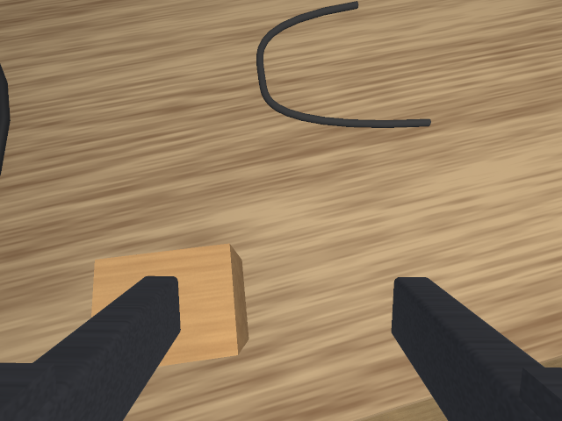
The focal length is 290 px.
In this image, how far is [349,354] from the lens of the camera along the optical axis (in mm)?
186

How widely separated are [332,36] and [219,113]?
0.417ft

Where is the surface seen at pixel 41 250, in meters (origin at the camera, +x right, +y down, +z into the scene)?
(-0.165, 0.027, 0.201)

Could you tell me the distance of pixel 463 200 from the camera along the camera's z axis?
219mm

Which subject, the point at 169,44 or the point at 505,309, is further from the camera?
the point at 169,44

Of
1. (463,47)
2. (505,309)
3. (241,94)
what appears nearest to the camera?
(505,309)

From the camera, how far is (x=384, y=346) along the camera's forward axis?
0.616 feet

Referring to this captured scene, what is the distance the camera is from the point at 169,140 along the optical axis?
229 millimetres

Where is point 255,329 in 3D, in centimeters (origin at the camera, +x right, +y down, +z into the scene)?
(-1.6, 7.7, 18.9)

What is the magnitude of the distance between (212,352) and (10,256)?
171 mm

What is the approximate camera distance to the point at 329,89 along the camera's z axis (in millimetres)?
247

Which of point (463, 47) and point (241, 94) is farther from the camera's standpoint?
point (463, 47)

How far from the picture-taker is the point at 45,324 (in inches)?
7.37

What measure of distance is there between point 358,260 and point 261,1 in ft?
0.832

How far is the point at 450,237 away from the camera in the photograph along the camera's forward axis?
21.1 centimetres

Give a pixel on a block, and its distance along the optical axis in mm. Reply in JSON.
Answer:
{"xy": [197, 296], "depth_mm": 138}

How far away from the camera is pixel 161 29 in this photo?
26.2 cm

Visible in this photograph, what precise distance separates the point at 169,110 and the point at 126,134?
0.039 meters
